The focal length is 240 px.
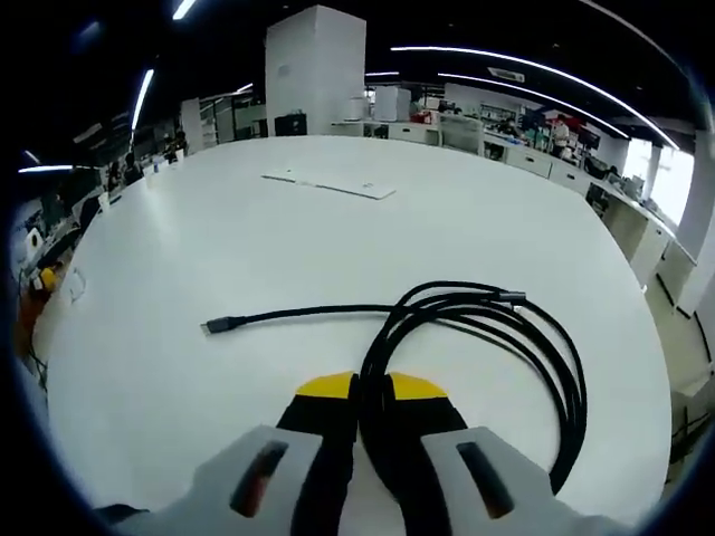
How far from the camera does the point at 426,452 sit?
54mm

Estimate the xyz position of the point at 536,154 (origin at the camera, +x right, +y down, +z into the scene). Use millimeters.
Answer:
(1550, -1107, 1586)

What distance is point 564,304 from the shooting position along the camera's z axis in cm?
17.6

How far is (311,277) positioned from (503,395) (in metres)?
0.177

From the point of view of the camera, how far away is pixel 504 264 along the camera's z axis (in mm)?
224

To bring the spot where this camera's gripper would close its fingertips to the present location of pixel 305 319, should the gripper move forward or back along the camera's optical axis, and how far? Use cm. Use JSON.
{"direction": "forward", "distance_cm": 3.9}

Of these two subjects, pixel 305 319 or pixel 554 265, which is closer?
pixel 305 319

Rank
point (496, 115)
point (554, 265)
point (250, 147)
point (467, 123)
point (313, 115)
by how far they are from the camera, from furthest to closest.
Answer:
point (496, 115)
point (313, 115)
point (467, 123)
point (250, 147)
point (554, 265)

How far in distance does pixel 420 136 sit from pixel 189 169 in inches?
77.53

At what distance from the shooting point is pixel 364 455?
0.094 m

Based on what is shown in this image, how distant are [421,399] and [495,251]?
211mm

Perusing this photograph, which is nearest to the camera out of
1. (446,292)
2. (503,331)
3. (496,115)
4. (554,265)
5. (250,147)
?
(503,331)

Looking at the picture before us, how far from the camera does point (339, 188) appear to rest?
1.248 feet

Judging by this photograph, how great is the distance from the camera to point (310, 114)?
247.7cm

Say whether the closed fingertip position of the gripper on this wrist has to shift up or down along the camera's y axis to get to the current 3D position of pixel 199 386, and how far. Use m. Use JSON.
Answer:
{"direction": "down", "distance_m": 0.021}

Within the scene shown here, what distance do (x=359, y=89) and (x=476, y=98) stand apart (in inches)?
148.87

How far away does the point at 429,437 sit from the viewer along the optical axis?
0.199 ft

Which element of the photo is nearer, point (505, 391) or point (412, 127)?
point (505, 391)

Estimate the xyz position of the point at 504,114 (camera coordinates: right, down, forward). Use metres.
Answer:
(3.374, -4.007, 4.222)

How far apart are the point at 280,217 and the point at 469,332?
10.57 inches

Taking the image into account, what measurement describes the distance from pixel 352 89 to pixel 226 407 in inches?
147.28

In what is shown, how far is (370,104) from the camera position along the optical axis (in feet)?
7.608

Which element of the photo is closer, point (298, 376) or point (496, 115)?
point (298, 376)

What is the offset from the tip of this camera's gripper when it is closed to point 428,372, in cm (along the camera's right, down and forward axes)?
(2.5, 0.7, 0.8)

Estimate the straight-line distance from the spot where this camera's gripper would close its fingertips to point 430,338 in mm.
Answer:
42

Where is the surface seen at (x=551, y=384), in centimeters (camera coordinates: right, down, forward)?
(12.6, 7.8, 11.5)

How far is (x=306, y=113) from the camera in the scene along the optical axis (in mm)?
2486
